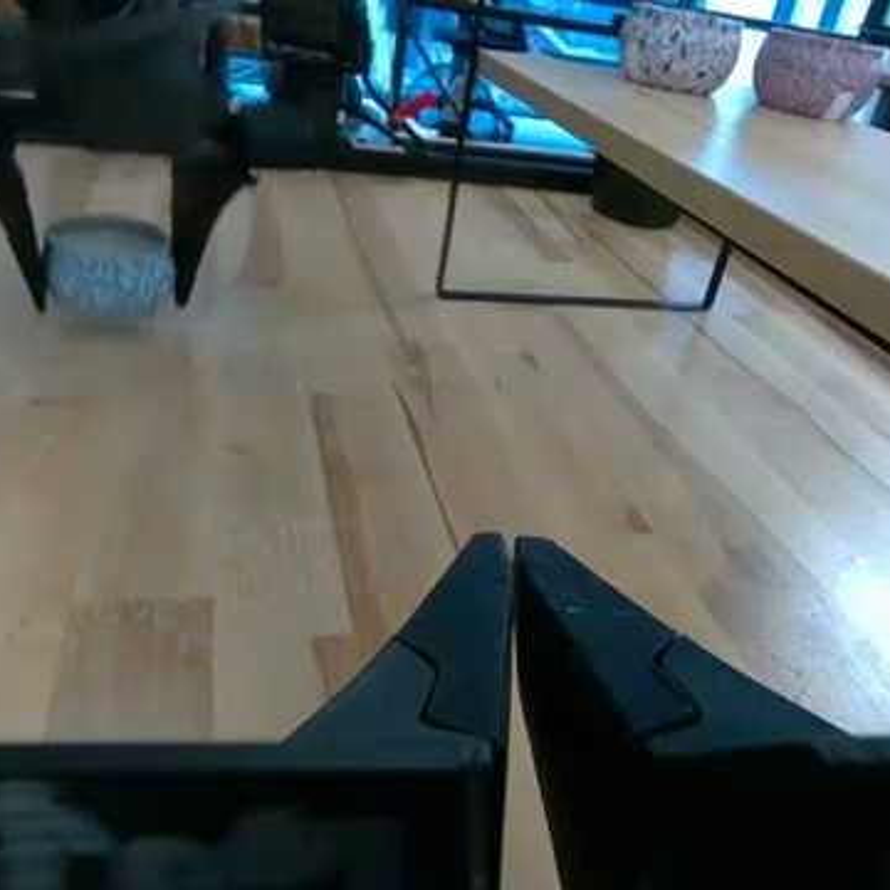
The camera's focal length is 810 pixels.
2.2 centimeters wide hole, the blue-patterned tealight near column 112, row 270 pass or not -> no
How far from the camera would you say the blue-patterned tealight near column 112, row 270 is? -> 37.6 centimeters
